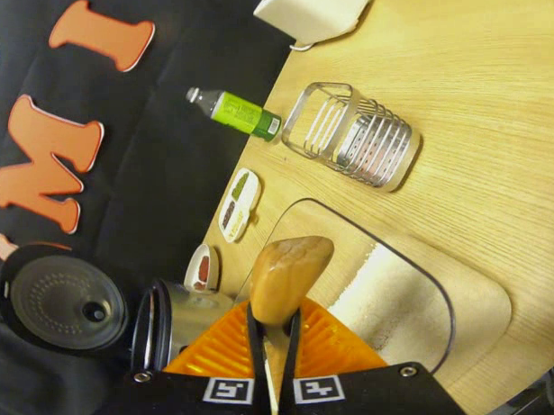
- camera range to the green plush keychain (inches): no green plush keychain in view
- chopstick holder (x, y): (353, 135)
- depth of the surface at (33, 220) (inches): 26
